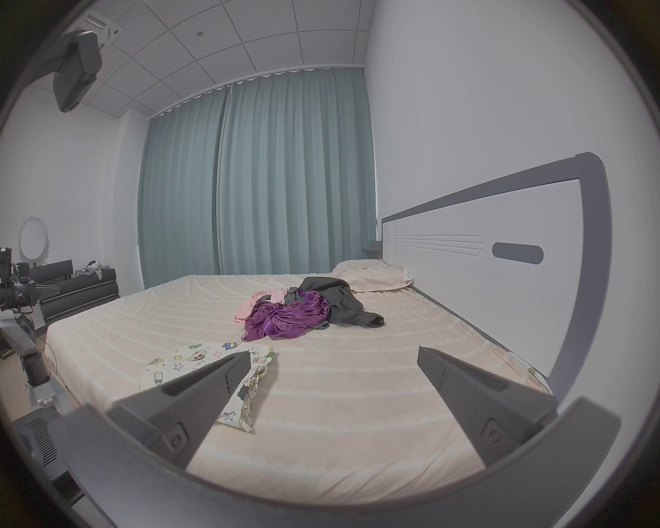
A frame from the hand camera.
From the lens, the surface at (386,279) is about ninety-six centimetres away.
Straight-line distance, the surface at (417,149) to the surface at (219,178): two hundred centimetres.
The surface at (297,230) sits one hundred eighty centimetres from the camera.
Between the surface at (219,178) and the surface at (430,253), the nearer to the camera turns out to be the surface at (430,253).
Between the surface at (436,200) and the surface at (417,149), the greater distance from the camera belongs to the surface at (417,149).
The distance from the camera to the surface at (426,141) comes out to sixty-seven centimetres.
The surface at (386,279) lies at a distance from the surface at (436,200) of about forty-eight centimetres.
